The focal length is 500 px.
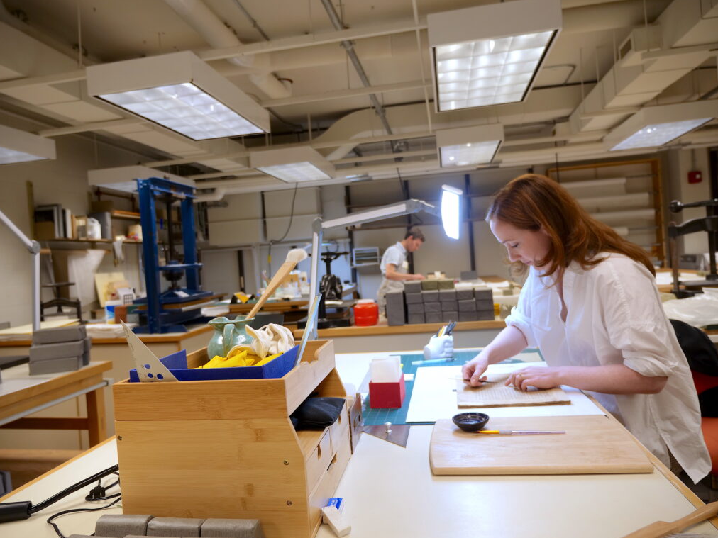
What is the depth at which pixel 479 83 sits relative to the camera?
327 cm

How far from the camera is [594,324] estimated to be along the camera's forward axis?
1.54 meters

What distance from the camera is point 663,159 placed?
9.42 metres

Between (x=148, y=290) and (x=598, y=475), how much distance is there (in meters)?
4.19

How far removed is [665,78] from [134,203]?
7.61 metres

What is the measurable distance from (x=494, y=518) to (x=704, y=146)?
9902 mm

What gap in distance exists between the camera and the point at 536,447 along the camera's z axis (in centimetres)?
119

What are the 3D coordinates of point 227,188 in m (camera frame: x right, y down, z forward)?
(-2.28, -1.40, 8.59)

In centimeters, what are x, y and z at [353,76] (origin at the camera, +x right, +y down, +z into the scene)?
(-7, -237, 612)

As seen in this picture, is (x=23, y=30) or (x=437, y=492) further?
(x=23, y=30)

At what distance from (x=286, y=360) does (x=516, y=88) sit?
2999mm

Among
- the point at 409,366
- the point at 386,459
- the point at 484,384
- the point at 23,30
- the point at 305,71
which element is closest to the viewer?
the point at 386,459

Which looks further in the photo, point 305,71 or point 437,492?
point 305,71

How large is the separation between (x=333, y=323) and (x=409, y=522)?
10.7ft

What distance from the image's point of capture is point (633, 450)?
1.13m

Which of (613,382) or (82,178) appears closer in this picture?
(613,382)

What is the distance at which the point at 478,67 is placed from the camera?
2983 millimetres

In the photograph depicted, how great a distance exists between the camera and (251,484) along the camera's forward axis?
0.93m

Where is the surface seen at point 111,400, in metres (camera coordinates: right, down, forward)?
(-2.13, 1.13, 4.25)

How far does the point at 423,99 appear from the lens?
723 centimetres

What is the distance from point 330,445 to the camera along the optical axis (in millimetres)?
1109

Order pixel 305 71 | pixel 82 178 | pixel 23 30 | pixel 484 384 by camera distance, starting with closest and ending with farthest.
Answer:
1. pixel 484 384
2. pixel 23 30
3. pixel 305 71
4. pixel 82 178

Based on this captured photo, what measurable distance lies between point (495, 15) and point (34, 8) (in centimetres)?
388
